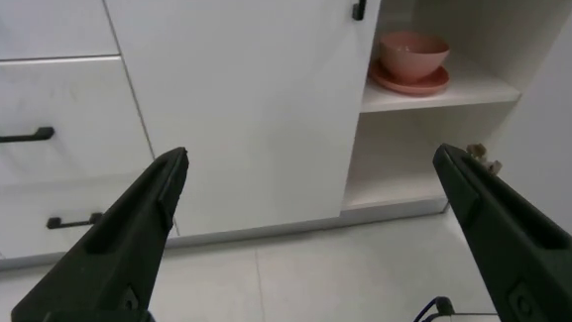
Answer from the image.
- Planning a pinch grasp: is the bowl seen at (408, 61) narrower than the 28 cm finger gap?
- Yes
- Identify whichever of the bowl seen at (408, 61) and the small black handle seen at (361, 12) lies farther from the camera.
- The bowl
